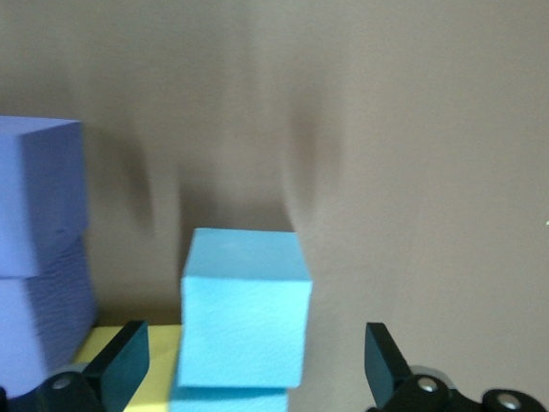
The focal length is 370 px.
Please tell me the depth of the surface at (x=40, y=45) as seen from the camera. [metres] 0.180 metres
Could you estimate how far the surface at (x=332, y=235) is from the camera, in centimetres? 22.5 centimetres
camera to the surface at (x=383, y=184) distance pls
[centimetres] 21.8 centimetres
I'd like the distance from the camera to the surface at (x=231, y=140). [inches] 8.0 inches
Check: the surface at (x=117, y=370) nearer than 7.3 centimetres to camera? no
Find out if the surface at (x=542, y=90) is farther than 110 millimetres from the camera yes
